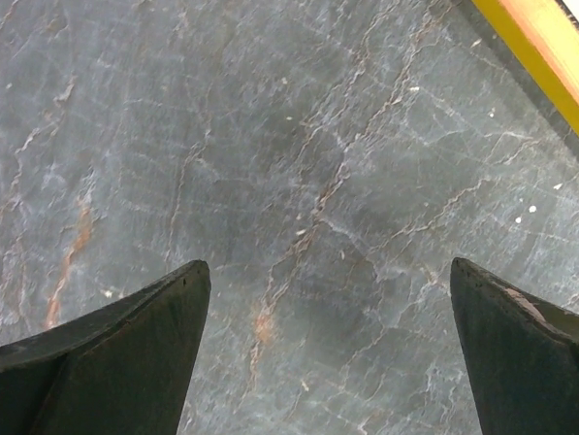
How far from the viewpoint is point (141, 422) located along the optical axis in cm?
9.9

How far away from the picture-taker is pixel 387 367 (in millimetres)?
199

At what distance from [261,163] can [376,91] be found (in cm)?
5.9

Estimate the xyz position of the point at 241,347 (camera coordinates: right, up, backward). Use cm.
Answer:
(-2.3, -6.4, -21.2)

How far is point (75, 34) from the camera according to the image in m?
0.20

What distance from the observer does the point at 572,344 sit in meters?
0.07

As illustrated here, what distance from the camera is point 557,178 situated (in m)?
0.17

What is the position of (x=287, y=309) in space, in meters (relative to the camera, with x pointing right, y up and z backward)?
(0.000, -0.044, -0.203)

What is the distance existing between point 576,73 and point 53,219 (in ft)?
0.78

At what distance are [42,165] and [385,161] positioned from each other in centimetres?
16.3

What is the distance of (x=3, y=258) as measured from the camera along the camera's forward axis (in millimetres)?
228

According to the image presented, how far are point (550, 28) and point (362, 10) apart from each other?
0.07 m

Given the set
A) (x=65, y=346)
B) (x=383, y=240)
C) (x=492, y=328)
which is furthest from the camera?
(x=383, y=240)

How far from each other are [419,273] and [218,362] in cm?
11.0

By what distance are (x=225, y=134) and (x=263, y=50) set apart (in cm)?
3.9

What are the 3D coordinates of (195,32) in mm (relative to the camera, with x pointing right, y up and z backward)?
(-40, 79, -184)

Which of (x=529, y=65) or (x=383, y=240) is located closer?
(x=529, y=65)

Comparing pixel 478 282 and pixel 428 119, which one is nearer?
pixel 478 282

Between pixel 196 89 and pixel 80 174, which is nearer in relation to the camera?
pixel 196 89

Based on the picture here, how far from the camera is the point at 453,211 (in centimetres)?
17.7

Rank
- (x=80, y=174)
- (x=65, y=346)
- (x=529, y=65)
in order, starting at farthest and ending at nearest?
(x=80, y=174) > (x=529, y=65) > (x=65, y=346)

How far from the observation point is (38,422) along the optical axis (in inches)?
2.63

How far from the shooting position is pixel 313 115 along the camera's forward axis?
181 millimetres
